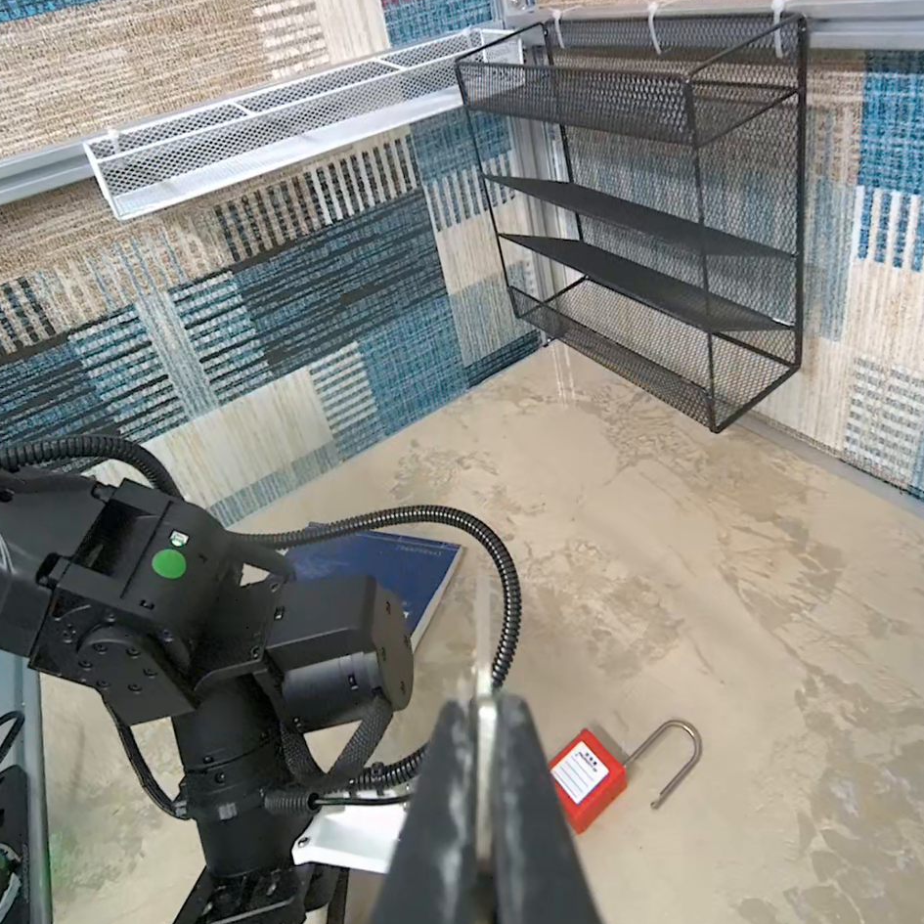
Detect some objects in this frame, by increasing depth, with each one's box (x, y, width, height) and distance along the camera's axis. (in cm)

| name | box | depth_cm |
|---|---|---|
| red padlock | [550, 720, 152, 114] | 43.9 |
| white mesh shelf | [83, 28, 423, 192] | 60.8 |

